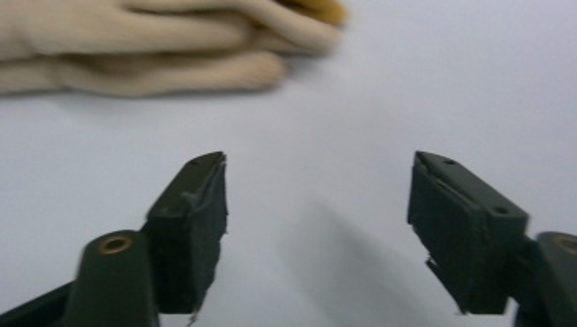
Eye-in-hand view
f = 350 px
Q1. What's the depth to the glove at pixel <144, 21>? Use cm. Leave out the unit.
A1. 15.3

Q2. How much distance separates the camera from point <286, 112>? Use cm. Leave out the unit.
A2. 17.0

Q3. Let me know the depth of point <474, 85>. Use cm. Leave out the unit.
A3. 17.4

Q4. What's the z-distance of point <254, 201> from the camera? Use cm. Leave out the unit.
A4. 14.4

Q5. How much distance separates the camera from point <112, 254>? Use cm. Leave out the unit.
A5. 6.2

